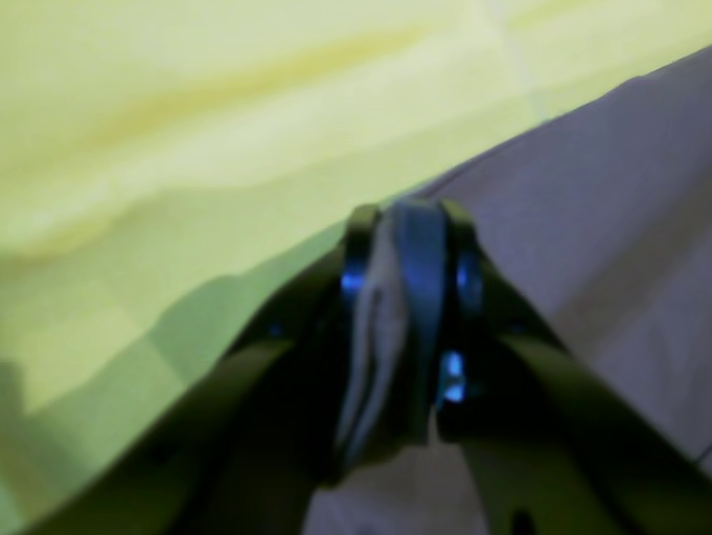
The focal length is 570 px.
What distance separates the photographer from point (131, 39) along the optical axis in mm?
167

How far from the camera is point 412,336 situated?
0.097m

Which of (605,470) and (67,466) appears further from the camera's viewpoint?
(67,466)

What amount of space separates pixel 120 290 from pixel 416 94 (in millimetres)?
119

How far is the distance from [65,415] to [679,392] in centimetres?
23.0

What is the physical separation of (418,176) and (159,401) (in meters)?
0.110

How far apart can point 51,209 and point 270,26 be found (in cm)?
8.6

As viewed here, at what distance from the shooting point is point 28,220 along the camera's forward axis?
15.1cm

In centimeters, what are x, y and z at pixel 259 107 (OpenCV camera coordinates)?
(-2.9, -5.0, 18.0)

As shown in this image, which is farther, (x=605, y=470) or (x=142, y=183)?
(x=142, y=183)

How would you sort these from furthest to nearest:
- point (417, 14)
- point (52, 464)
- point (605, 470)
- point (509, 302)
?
point (417, 14)
point (52, 464)
point (509, 302)
point (605, 470)

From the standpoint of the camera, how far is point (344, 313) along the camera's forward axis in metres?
0.095

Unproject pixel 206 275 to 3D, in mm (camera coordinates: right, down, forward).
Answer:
(-43, 3, 167)

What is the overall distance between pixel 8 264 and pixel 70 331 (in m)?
0.022

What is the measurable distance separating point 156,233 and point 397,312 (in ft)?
0.306

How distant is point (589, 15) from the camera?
244 mm

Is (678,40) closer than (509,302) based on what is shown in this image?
No

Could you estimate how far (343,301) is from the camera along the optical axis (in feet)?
0.314

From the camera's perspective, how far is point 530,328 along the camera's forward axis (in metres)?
0.084

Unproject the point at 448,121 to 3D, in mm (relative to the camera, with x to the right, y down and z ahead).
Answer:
(34, -53, 207)

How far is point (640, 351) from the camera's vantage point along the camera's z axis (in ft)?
0.735

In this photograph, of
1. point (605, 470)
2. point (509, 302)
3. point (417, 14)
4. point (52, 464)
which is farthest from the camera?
point (417, 14)

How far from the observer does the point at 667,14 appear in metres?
0.267
